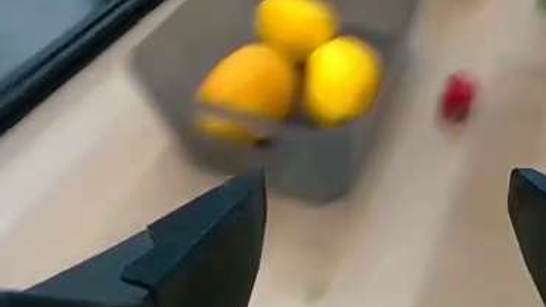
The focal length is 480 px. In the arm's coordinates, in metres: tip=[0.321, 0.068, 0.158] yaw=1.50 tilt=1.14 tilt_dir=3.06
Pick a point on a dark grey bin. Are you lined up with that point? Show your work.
Dark grey bin: pixel (310, 160)
Spot straight below the gripper: below the image
Gap right in the image ≈ -0.028 m
Gap up in the image ≈ 0.104 m
Image right, in the arm's axes = (cos(yaw), sin(yaw)) = (cos(1.50), sin(1.50)) = (0.071, 0.997)
Image up, in the arm's axes = (-sin(yaw), cos(yaw)) = (-0.997, 0.071)
Move = gap right * image right + gap up * image up = -0.028 * (0.071, 0.997) + 0.104 * (-0.997, 0.071) = (-0.106, -0.021) m
Target = tip + move = (0.321, 0.068) + (-0.106, -0.021) = (0.215, 0.047) m
Length of the move = sqrt((-0.106)^2 + (-0.021)^2) = 0.108 m
Lined up (within 0.02 m)? 0.108 >= 0.02, so no
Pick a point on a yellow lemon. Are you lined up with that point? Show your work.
Yellow lemon: pixel (344, 64)
Spot straight below the gripper: below the image
Gap right in the image ≈ -0.010 m
Gap up in the image ≈ 0.180 m
Image right, in the arm's axes = (cos(yaw), sin(yaw)) = (cos(1.50), sin(1.50)) = (0.071, 0.997)
Image up, in the arm's axes = (-sin(yaw), cos(yaw)) = (-0.997, 0.071)
Move = gap right * image right + gap up * image up = -0.010 * (0.071, 0.997) + 0.180 * (-0.997, 0.071) = (-0.180, 0.003) m
Target = tip + move = (0.321, 0.068) + (-0.180, 0.003) = (0.141, 0.071) m
Length of the move = sqrt((-0.180)^2 + 0.003^2) = 0.180 m
Lined up (within 0.02 m)? 0.180 >= 0.02, so no
